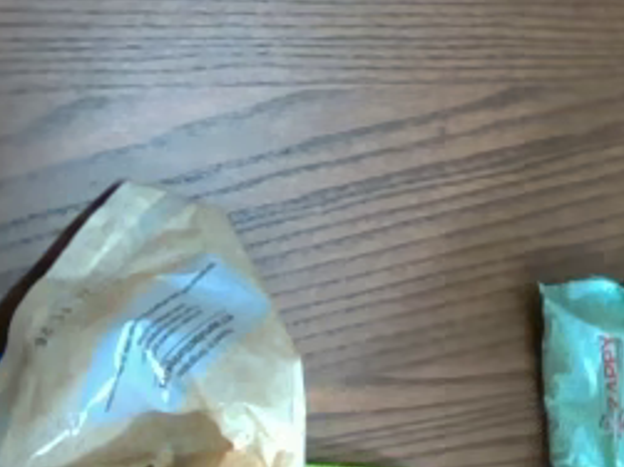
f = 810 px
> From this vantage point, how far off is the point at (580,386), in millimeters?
341 millimeters
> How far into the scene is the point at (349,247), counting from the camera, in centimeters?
33.5 centimeters
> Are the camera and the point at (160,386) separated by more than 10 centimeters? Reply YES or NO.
YES
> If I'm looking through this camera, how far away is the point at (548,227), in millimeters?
365 millimeters
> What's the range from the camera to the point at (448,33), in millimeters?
345 millimeters
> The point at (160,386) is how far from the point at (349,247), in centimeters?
11.8 centimeters
